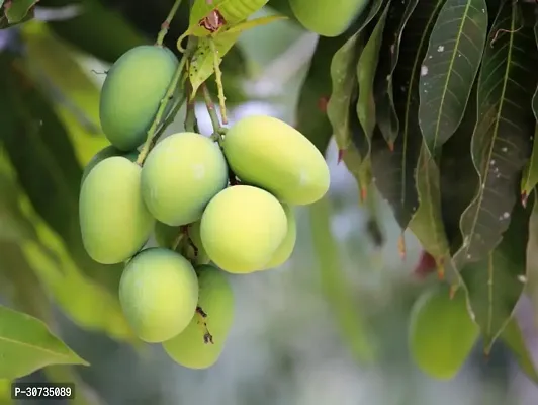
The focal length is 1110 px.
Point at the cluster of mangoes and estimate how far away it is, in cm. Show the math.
Pixel: (189, 210)
Edge pixels: (165, 49), (207, 365)
Size in pixels = sqrt((207 - 165)**2 + (365 - 49)**2) = 319 px
Real size ~ 26.4 cm
Depth = focal length * real size / size in pixels = 1110 * 26.4 / 319 = 91.9 cm
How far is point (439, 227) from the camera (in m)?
1.156
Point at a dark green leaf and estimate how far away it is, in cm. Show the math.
Pixel: (500, 276)
Edge pixels: (485, 349), (514, 187)
Size in pixels = sqrt((514 - 485)**2 + (349 - 187)**2) = 165 px
Real size ~ 17.7 cm
Depth = focal length * real size / size in pixels = 1110 * 17.7 / 165 = 119.1 cm
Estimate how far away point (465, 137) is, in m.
1.136
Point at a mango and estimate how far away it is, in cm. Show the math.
Pixel: (113, 212)
Edge pixels: (113, 156), (113, 263)
Size in pixels = 263 - 156 = 107 px
Real size ~ 8.9 cm
Depth = focal length * real size / size in pixels = 1110 * 8.9 / 107 = 92.3 cm
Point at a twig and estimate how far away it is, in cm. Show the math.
Pixel: (162, 110)
Edge pixels: (139, 164), (187, 53)
Size in pixels = sqrt((187 - 139)**2 + (164 - 53)**2) = 121 px
Real size ~ 10.5 cm
Depth = focal length * real size / size in pixels = 1110 * 10.5 / 121 = 96.3 cm
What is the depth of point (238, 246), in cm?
87.8
